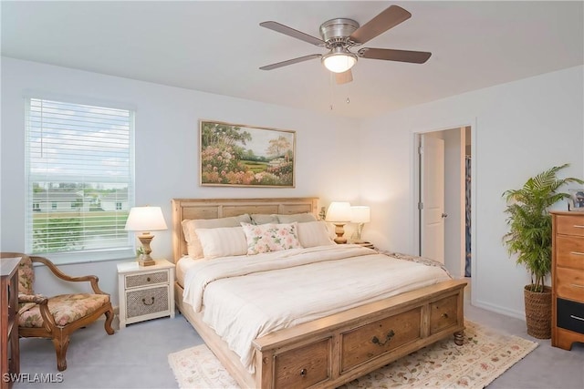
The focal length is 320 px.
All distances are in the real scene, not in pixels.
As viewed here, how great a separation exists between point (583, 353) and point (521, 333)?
17.7 inches

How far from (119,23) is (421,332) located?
315 cm

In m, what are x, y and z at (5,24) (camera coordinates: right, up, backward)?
(-2.00, 1.19, -2.27)

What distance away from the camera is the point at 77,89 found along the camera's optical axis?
314cm

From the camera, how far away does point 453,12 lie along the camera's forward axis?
6.84 ft

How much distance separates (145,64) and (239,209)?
1863 mm

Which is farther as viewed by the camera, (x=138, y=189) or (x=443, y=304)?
(x=138, y=189)

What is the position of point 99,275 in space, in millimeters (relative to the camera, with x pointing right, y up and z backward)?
(-1924, -813, -3252)

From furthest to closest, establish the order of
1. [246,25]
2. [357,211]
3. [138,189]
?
[357,211] → [138,189] → [246,25]

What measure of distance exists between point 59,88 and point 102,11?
1.38 meters

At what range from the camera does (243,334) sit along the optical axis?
6.28 feet

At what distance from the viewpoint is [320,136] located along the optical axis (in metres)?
4.78

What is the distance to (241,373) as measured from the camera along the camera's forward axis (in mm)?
2023

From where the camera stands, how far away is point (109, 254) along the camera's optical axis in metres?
3.33

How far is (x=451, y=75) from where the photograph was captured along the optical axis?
321 cm

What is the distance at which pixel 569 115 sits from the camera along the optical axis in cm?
305

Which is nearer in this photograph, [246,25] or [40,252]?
[246,25]

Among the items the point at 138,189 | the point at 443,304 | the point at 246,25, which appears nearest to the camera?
the point at 246,25

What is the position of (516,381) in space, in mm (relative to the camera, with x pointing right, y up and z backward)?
(1563, -1305, -2266)

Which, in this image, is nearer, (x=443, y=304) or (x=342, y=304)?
(x=342, y=304)

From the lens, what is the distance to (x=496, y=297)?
3572 millimetres

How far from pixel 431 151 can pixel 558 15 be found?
2541mm

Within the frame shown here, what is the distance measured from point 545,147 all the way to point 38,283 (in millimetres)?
5007
